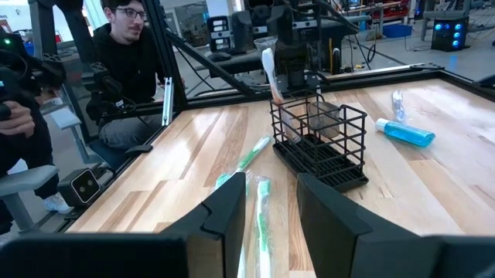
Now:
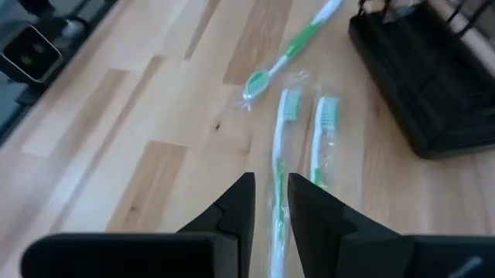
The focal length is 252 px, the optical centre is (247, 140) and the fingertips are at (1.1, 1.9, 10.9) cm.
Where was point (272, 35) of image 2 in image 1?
[232, 160]
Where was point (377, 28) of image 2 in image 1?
[285, 147]
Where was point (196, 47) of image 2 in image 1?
[187, 173]
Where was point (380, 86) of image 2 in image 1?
[293, 172]
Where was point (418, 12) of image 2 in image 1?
[305, 138]
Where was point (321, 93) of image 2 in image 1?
[260, 179]
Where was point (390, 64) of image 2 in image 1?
[294, 161]
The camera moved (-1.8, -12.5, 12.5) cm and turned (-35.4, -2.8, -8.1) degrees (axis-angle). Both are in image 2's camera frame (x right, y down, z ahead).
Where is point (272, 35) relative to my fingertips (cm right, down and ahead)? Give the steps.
Same point in image 1: (232, 160)
Lens distortion: small
With the camera's turn undone = (232, 160) rotated by (35.4, 2.8, 8.1) degrees = (253, -12)
Shift in y = -12 - 35 = -47 px
Pixels from centre = -12 - 140 = -152 px
Depth = (focal length × move down - pixels from centre × move ahead) / shift = (252 × (-12.5) - (-152) × 12.5) / (-47) = (-3150 - (-1900)) / (-47) = -1250 / (-47) = 26.6 cm
Right of the camera = (x - centre x) × depth / focal length = (272 - 247) × 26.6 / 252 = 2.6 cm
Down from the camera = (y - centre y) × depth / focal length = (35 - 140) × 26.6 / 252 = -11.1 cm
From the fingertips = (right, down, depth) - fingertips = (2.6, -11.1, 26.6) - (1.1, 1.9, 10.9) = (1.5, -13.0, 15.7) cm
Between the fingers? no
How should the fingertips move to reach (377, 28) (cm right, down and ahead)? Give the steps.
Same point in image 1: (285, 147)
Lens distortion: small
With the camera's turn undone = (285, 147) rotated by (35.4, 2.8, 8.1) degrees = (318, -21)
Shift in x = 318 - 377 = -59 px
Pixels from centre = 318 - 247 = 71 px
Depth = (focal length × move right - pixels from centre × move ahead) / shift = (252 × (-1.8) - 71 × 12.5) / (-59) = (-453.6 - 887.5) / (-59) = -1341.1 / (-59) = 22.7 cm
Right of the camera ≈ 11.8 cm
Down from the camera ≈ -10.3 cm
From the fingertips = (right, down, depth) - fingertips = (11.8, -10.3, 22.7) - (1.1, 1.9, 10.9) = (10.7, -12.2, 11.8) cm
Between the fingers? no
